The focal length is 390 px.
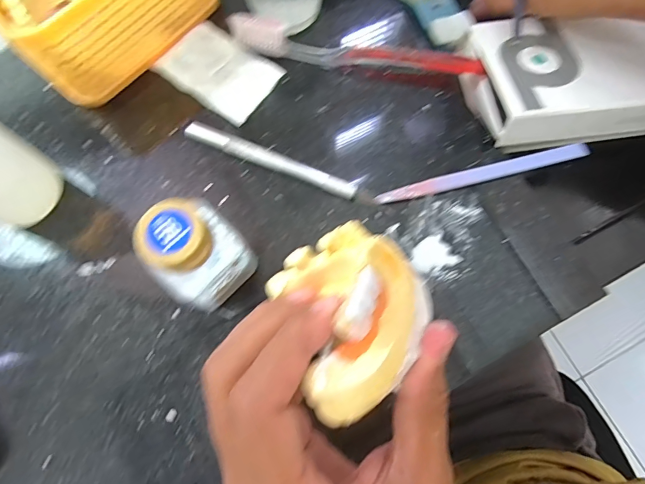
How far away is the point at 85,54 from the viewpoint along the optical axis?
23.1 centimetres

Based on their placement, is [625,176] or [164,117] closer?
[164,117]

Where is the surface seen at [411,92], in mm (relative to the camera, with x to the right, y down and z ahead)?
(61, -102, 266)

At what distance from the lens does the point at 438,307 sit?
228 millimetres

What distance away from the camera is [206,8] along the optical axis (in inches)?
10.81

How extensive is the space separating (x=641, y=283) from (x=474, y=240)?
1094 mm

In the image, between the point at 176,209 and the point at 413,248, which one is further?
the point at 413,248

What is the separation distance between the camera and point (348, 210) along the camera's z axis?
0.801 feet

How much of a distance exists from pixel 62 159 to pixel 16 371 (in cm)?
13.0

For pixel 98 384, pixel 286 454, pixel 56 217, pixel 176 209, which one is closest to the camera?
pixel 286 454

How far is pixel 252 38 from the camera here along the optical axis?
0.264 meters

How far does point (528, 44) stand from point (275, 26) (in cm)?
17.0

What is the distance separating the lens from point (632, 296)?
1042 mm

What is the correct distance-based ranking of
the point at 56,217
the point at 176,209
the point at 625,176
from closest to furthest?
the point at 176,209, the point at 56,217, the point at 625,176

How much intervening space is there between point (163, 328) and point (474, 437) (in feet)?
1.134

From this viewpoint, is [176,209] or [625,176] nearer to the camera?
[176,209]

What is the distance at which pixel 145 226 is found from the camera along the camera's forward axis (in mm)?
167

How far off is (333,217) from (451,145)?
93 millimetres

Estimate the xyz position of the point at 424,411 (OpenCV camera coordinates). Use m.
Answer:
(0.036, 0.060, 0.138)

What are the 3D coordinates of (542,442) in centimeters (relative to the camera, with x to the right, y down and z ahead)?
(23.0, 20.9, 40.7)

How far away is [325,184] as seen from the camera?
24.2 cm

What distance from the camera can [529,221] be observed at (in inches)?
9.51

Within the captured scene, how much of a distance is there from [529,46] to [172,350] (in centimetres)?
29.8
